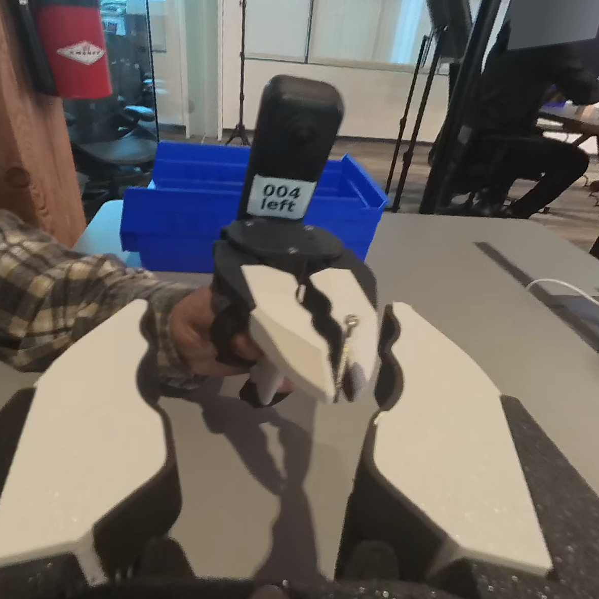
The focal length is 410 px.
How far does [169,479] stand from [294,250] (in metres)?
0.187

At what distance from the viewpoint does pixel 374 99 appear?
496.7 centimetres

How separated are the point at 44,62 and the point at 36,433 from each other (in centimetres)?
71.5

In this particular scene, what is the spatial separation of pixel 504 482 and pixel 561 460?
0.014 metres

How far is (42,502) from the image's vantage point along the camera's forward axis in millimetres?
60

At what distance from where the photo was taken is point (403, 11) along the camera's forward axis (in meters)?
4.651

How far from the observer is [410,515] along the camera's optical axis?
0.064m

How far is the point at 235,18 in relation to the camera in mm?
4217

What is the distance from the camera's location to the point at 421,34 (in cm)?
481.9

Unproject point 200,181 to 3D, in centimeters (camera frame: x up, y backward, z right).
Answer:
(17.5, -61.9, -15.1)

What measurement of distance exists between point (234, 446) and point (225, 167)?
0.456 meters

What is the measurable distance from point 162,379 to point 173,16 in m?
4.610

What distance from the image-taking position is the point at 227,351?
22.2 cm

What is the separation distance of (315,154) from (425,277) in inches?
13.47

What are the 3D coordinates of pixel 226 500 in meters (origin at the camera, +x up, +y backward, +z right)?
(-0.128, -0.246, -0.047)

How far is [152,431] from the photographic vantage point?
7.4 centimetres

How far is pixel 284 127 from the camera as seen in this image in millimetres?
232

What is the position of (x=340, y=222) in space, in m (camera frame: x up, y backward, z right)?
(0.085, -0.476, 0.043)
